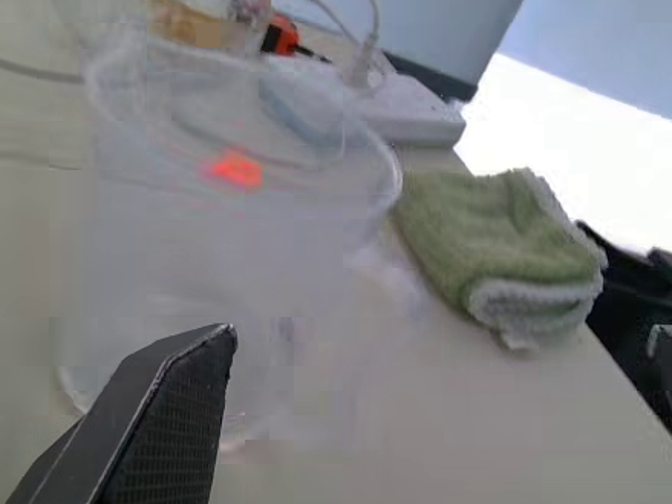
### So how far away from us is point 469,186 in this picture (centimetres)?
It's roughly 43.8 cm from the lens.

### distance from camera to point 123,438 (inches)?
The camera is 2.4 in from point 123,438.

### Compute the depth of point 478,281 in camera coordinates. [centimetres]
36.4 cm, roughly.

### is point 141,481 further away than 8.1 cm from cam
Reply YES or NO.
NO.

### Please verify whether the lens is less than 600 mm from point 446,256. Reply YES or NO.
YES.

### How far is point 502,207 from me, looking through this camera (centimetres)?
Around 42.5 cm.

